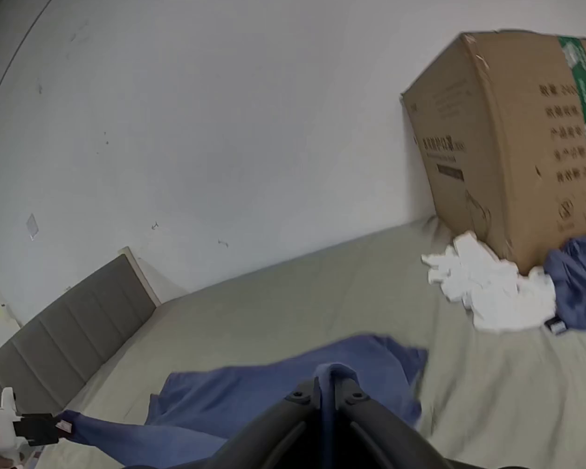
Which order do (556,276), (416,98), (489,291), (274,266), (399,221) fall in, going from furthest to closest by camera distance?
(274,266)
(399,221)
(416,98)
(489,291)
(556,276)

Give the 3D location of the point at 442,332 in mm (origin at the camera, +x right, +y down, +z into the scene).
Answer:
(257, 166, 386)

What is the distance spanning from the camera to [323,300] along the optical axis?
0.672 m

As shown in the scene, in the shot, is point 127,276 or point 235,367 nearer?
point 235,367

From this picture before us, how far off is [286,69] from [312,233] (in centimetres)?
68.2

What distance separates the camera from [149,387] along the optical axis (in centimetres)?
58.8

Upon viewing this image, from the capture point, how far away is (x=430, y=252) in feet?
2.227

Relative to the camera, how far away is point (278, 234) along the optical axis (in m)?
1.143

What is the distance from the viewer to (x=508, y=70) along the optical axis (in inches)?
11.35

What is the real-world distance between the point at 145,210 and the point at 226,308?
0.749 meters

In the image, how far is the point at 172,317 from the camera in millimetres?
1066

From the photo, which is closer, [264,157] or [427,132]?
[427,132]

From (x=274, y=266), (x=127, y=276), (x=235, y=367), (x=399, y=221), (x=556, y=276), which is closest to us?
(x=556, y=276)

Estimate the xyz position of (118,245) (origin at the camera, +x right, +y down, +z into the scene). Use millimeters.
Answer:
(-1024, 29, 1356)

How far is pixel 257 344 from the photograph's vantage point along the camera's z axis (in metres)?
0.599

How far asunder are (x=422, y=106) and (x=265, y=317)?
77.7 cm

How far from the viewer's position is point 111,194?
126.4cm

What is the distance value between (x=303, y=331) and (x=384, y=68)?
0.945 m

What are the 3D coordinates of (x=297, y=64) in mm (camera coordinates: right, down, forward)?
(-1, -664, 907)

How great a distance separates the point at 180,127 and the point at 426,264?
1120 millimetres

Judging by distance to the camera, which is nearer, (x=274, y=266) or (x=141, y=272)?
(x=274, y=266)

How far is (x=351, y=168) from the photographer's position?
0.996 m

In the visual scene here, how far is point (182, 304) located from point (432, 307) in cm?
111.6
